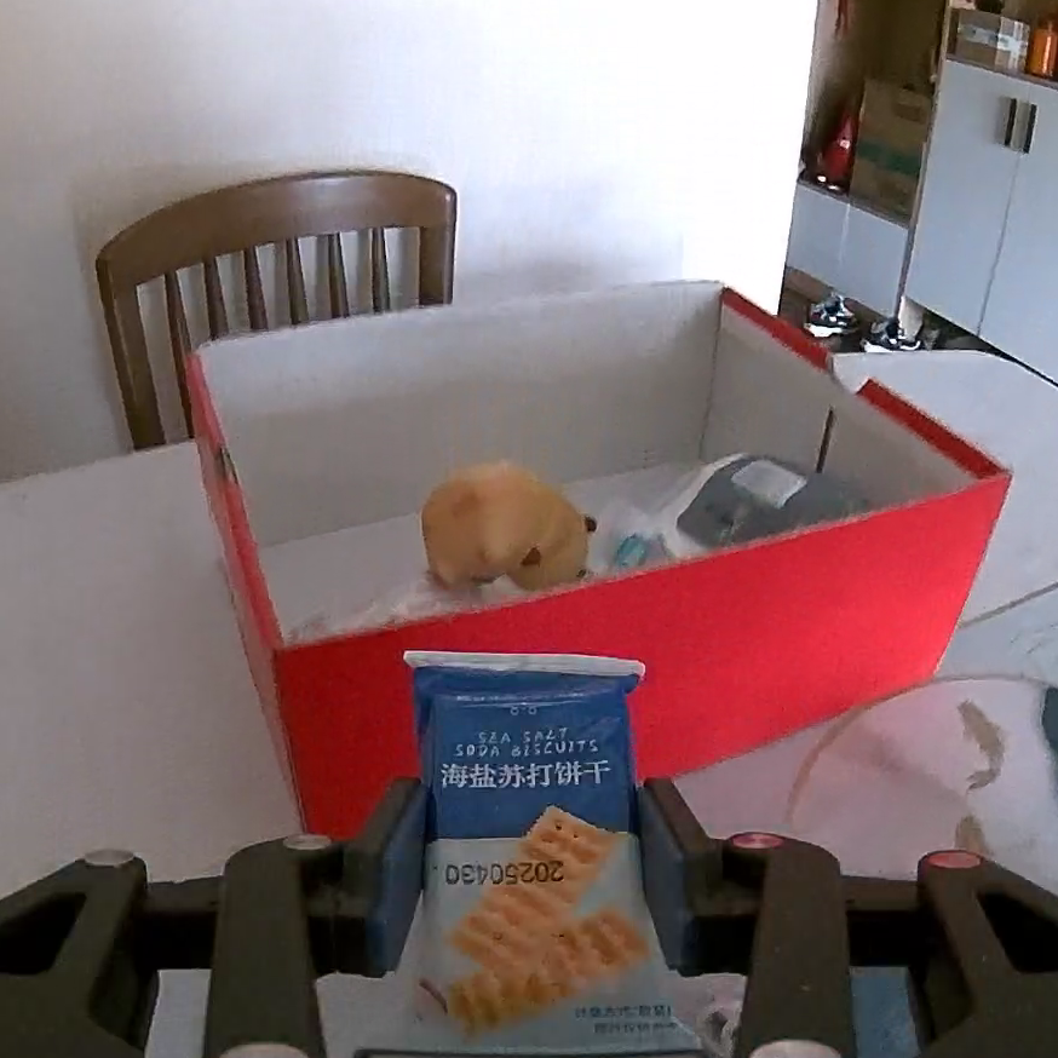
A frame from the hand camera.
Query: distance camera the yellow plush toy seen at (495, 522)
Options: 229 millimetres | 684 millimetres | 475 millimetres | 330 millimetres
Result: 330 millimetres
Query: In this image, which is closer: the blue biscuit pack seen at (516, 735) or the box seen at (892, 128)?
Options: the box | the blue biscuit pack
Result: the blue biscuit pack
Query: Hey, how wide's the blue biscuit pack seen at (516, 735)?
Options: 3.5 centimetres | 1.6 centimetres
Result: 3.5 centimetres
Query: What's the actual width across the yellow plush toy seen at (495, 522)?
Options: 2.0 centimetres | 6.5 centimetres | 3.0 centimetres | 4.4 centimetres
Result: 4.4 centimetres
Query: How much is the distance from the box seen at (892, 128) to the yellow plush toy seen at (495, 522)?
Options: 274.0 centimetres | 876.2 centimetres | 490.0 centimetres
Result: 274.0 centimetres
